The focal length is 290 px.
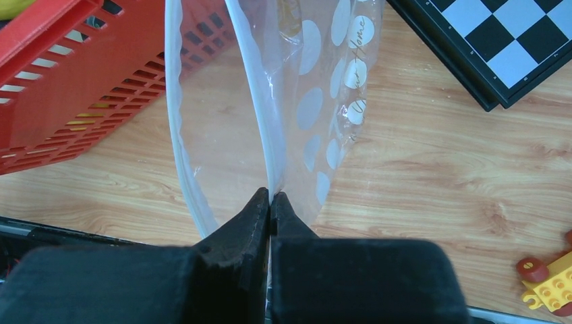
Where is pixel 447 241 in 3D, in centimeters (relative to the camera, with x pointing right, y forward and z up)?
(20.4, 35.6, -10.1)

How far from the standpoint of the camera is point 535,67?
0.297 metres

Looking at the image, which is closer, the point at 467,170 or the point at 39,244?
the point at 467,170

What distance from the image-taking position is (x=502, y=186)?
13.53 inches

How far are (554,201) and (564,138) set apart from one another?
2.91 inches

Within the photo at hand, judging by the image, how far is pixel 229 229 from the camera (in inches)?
3.69

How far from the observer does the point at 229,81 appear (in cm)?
37.9

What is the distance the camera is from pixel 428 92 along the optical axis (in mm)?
348

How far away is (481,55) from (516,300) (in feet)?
0.970

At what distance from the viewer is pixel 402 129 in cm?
35.5

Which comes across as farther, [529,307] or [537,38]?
[529,307]

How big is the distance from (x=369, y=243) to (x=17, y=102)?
0.284 m

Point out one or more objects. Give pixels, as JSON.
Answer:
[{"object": "zip-top bag", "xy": [323, 101]}, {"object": "zipper", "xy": [264, 134]}]

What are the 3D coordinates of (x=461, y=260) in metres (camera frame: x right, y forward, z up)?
(0.221, 0.355, -0.124)

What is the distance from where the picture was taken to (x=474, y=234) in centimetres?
35.1

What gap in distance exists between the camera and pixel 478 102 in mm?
340

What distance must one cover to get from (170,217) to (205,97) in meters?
0.172

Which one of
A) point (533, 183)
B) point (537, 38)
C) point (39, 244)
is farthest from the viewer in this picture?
point (39, 244)
